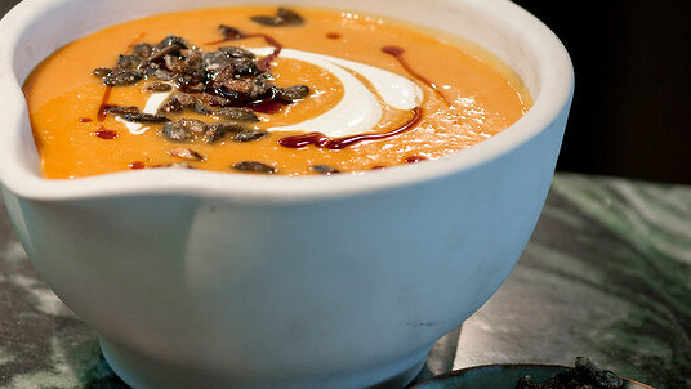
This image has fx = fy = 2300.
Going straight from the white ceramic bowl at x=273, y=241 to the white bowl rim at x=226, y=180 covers 1.1 inches.
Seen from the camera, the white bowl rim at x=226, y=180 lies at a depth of 29.8 inches.
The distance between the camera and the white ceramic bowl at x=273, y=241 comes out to 30.0 inches.
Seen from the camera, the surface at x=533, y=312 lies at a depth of 36.8 inches.
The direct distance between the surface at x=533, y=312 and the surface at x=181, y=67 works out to 7.0 inches.
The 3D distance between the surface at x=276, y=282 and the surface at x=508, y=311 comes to 7.6 inches.
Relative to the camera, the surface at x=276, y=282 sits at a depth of 30.3 inches.
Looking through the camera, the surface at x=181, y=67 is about 35.4 inches away.
